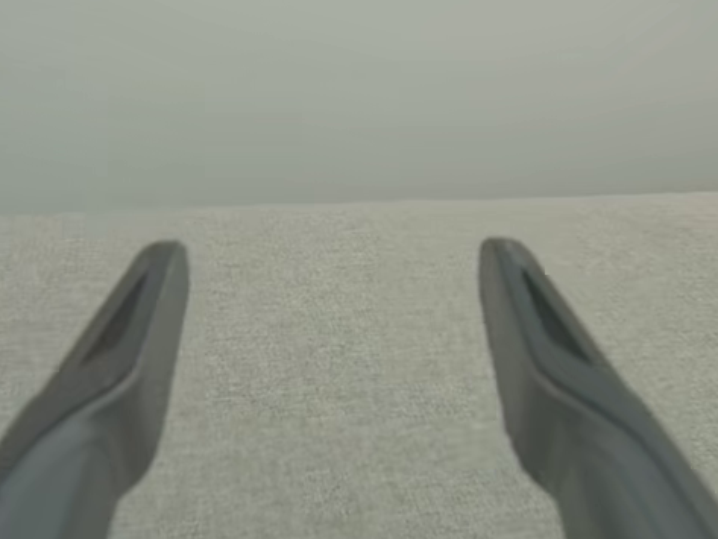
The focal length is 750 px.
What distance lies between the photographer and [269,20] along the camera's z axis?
0.576 metres

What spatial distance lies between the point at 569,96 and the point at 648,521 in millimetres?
658

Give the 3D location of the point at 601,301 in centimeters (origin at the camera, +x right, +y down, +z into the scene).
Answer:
(11.6, 1.4, 36.5)

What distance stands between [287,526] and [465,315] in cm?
13.8

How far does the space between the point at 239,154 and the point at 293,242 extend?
27.8 cm

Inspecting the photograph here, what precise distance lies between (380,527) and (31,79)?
1.562 ft

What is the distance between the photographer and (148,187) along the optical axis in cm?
63.8

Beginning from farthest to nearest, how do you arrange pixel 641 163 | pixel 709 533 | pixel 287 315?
pixel 641 163, pixel 287 315, pixel 709 533

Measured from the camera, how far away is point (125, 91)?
0.584 m

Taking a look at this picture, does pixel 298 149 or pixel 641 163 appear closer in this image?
pixel 298 149

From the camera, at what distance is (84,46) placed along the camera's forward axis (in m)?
0.554

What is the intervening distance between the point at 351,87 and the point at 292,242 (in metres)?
0.282

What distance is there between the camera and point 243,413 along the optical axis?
272 mm

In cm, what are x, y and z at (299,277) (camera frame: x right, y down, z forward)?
(-2.8, 0.3, 35.2)

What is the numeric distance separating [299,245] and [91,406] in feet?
1.012

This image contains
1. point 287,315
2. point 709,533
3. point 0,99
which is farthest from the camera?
point 0,99

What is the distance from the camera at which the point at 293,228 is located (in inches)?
15.69

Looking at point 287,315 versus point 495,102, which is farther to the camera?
point 495,102

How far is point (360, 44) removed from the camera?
0.606 m

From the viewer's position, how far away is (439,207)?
0.451 metres

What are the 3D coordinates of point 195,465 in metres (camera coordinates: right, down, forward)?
(-0.055, 0.066, 0.250)

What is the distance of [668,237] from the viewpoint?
44.2cm

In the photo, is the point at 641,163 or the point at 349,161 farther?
the point at 641,163
